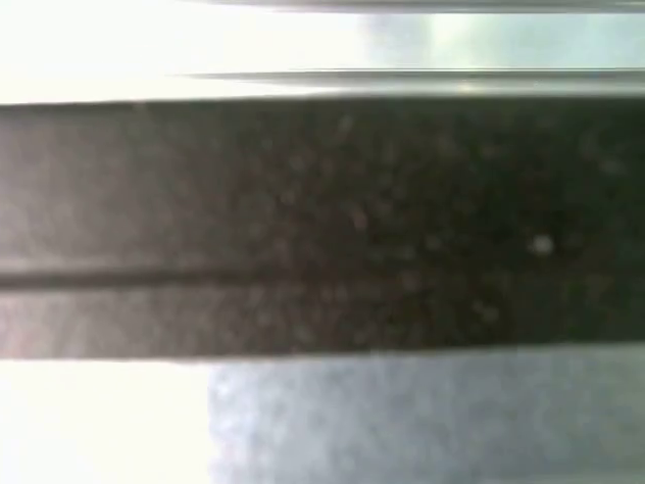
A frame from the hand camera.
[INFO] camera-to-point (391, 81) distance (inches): 7.9
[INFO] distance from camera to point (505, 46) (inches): 7.9
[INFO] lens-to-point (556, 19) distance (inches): 7.9
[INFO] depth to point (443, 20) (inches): 7.9
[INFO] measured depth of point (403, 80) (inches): 7.9
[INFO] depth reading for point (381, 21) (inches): 7.9
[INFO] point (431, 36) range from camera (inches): 7.9
